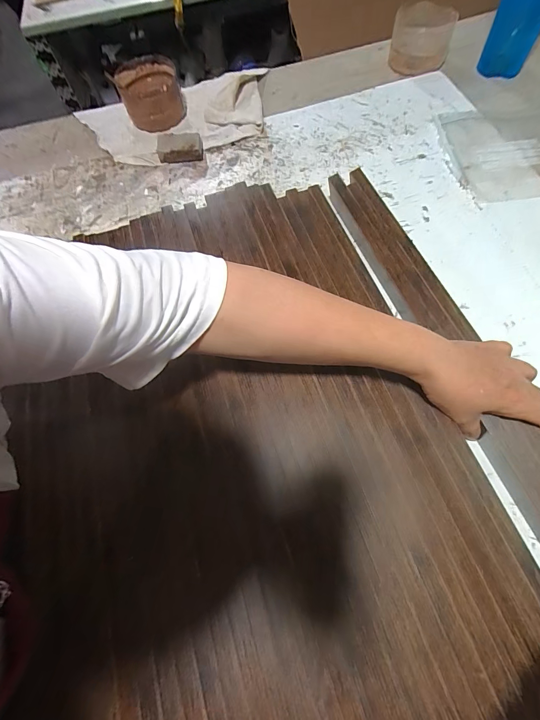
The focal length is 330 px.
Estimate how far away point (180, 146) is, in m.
0.54
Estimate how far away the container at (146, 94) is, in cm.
59.8
